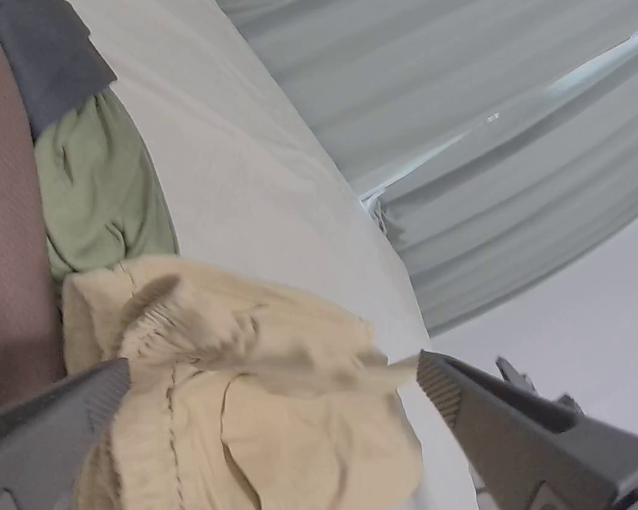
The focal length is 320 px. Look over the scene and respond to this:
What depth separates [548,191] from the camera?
149.7 cm

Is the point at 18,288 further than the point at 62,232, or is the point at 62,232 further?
the point at 62,232

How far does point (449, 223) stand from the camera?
157.0 centimetres

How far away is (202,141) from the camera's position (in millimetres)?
316

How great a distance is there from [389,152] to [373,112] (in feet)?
0.632

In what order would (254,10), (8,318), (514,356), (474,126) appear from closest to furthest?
(8,318) < (254,10) < (474,126) < (514,356)

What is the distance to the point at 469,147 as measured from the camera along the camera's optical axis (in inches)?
49.84

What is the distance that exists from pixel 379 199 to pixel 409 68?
0.593m

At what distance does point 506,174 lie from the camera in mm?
1361

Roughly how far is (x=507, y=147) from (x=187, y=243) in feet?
4.878

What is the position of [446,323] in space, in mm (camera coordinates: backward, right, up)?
(-2195, 889, -489)

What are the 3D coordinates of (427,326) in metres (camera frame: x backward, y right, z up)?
(-2.180, 0.745, -0.500)

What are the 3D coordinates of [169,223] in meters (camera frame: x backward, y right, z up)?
(-0.188, -0.095, 0.018)

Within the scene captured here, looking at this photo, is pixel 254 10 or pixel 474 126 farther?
pixel 474 126

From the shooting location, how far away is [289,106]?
98.3 cm

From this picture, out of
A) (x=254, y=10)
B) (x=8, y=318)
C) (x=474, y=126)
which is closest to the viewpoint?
(x=8, y=318)

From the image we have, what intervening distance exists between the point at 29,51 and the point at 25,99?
0.029 m

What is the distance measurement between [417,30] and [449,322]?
1855 millimetres

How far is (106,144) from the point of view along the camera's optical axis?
0.455 ft

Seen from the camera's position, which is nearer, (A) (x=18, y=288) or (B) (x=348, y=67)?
(A) (x=18, y=288)

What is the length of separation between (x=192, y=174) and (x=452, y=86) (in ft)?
3.791

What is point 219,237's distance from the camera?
0.914 ft

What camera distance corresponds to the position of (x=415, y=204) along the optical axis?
4.802 feet
